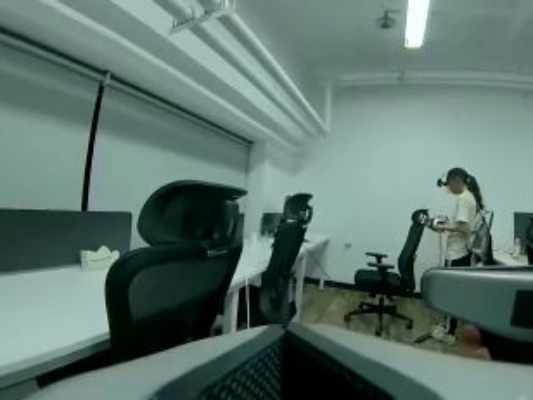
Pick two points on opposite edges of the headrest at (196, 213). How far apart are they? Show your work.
Real span: about 22.4 cm
Edges: (141, 212), (238, 214)
Apparent span = sqrt((238 - 141)^2 + (214 - 212)^2) = 97 px
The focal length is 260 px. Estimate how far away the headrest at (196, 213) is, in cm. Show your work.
Distance = focal length * real span / apparent span = 260 * 22.4 / 97 = 60.0 cm
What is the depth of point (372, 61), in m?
2.981
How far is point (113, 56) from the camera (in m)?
1.140
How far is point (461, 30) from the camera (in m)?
2.068
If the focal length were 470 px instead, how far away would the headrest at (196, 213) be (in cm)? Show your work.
Distance = focal length * real span / apparent span = 470 * 22.4 / 97 = 108.5 cm
